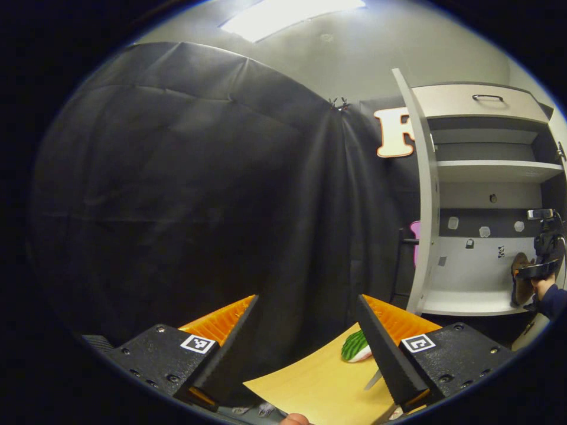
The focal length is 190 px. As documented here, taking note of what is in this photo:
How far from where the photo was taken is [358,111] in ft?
2.80

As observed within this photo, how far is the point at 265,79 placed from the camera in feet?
1.92

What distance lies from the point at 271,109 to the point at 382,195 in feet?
2.03

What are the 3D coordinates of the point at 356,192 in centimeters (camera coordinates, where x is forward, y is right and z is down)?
(84.9, 34.7, -11.2)

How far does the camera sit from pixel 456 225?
0.41 metres

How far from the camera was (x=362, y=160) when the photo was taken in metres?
0.83

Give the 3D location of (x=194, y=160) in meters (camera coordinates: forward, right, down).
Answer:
(0.444, -0.239, -0.154)

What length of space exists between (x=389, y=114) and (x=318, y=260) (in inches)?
33.58

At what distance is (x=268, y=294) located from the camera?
540mm

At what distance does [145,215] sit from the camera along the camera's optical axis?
358mm

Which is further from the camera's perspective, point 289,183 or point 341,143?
point 341,143

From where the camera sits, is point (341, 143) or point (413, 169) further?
point (341, 143)

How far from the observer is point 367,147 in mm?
815

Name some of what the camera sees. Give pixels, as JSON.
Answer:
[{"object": "light wooden floor", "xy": [315, 387]}, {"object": "tall grey shoe cabinet", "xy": [492, 195]}]

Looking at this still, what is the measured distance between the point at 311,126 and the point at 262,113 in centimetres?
26.5

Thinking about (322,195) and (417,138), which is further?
(322,195)

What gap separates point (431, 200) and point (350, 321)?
0.89m

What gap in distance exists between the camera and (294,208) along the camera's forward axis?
2.124 ft
